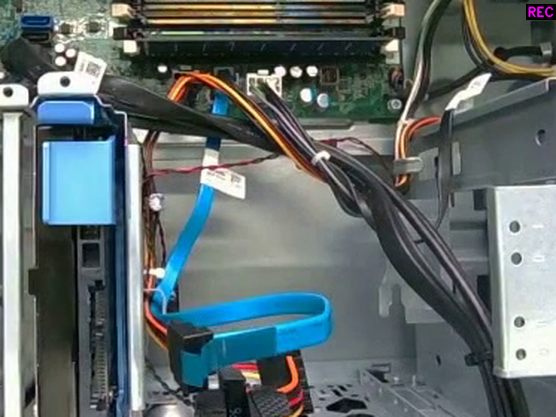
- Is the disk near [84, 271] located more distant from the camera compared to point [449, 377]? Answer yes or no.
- no
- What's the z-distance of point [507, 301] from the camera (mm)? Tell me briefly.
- 197 millimeters from the camera.
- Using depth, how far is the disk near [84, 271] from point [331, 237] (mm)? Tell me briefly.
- approx 198 millimeters
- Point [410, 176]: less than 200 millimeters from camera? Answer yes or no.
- no
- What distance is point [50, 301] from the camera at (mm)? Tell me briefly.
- Around 180 millimeters.
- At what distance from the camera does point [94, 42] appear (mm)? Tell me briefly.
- It's about 315 millimeters away.
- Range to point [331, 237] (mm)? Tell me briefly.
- Somewhere near 357 millimeters.
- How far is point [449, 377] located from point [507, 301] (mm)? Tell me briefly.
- Close to 133 millimeters.
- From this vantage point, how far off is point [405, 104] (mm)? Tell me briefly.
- 338 millimeters from the camera.
